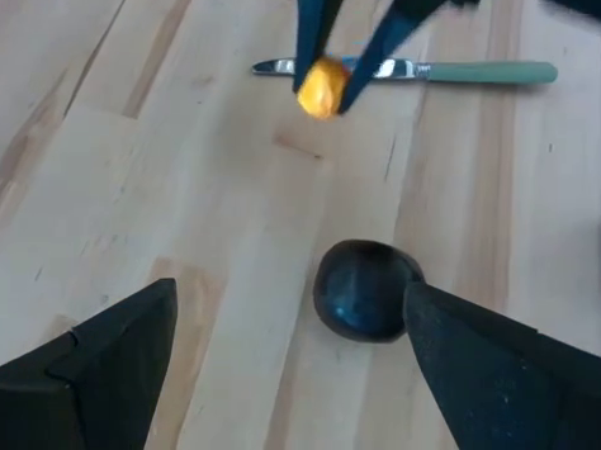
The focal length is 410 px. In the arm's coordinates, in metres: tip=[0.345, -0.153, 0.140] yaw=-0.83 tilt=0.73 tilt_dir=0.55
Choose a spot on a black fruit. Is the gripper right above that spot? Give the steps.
Black fruit: at (361, 289)
Going straight down, the gripper lands at: (235, 343)
Gap right in the image ≈ 0.054 m
Gap up in the image ≈ 0.020 m
Image right, in the arm's axes = (cos(yaw), sin(yaw)) = (cos(-0.83), sin(-0.83)) = (0.675, -0.738)
Image up, in the arm's axes = (-sin(yaw), cos(yaw)) = (0.738, 0.675)
Move = gap right × image right + gap up × image up = 0.054 × (0.675, -0.738) + 0.020 × (0.738, 0.675) = (0.051, -0.026) m
Goal = tip + move = (0.345, -0.153) + (0.051, -0.026) = (0.396, -0.179) m
Distance to move = √(0.051² + (-0.026)²) = 0.057 m
Lined up (within 0.02 m)? 0.057 ≥ 0.02, so no
